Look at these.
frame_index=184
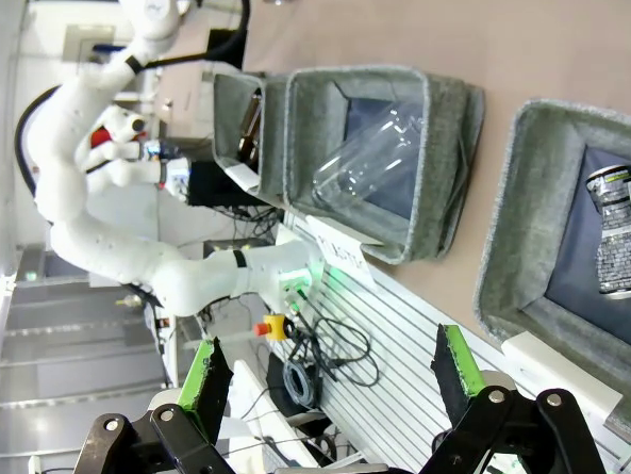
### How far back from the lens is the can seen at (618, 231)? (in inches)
10.1 inches.

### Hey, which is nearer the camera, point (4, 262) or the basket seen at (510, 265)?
The basket seen at (510, 265).

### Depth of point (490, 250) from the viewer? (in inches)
13.0 inches.

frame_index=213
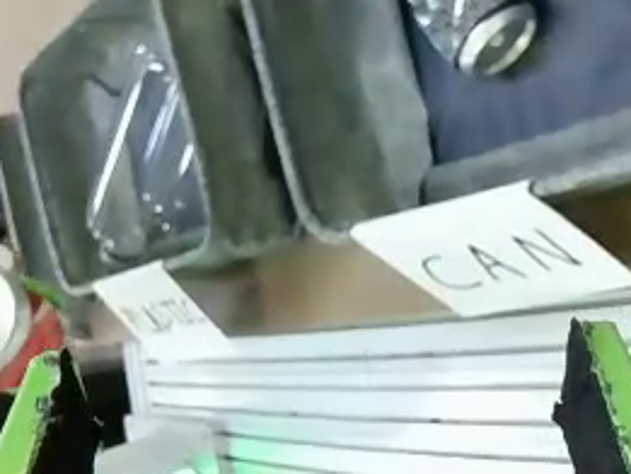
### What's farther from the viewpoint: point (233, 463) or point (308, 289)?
Point (233, 463).

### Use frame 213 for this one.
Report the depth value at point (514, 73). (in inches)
18.8 inches.

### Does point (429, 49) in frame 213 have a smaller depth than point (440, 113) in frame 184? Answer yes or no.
No.

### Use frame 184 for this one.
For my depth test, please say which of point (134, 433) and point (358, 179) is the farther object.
Point (358, 179).

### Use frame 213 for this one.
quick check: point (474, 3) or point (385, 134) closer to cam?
Point (474, 3).

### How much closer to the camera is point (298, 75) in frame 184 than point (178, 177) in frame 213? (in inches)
8.5 inches.

